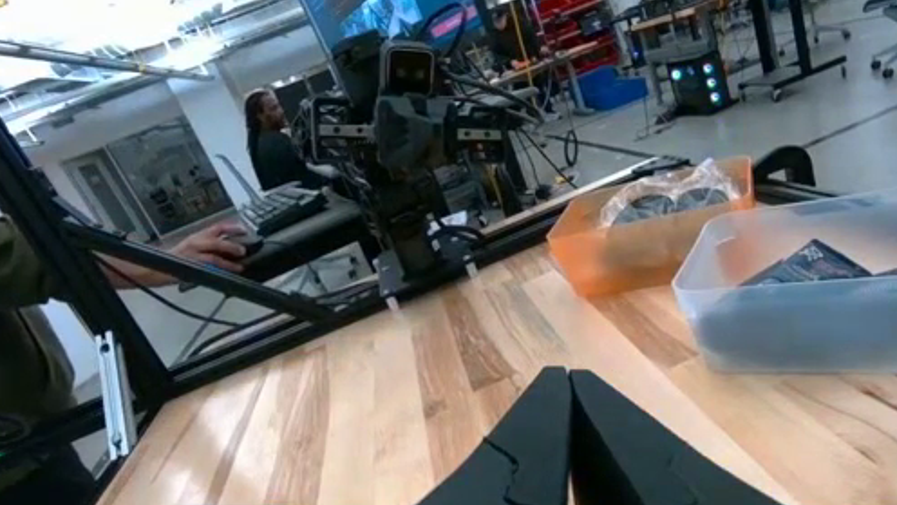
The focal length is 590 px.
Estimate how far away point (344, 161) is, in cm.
57.1
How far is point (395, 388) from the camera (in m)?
0.543
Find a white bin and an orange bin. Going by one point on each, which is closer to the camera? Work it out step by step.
White bin: at (896, 323), depth ≈ 32.1 cm
Orange bin: at (617, 259), depth ≈ 54.3 cm
Comparison: 32.1 < 54.3
Closer: white bin
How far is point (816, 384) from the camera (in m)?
0.355
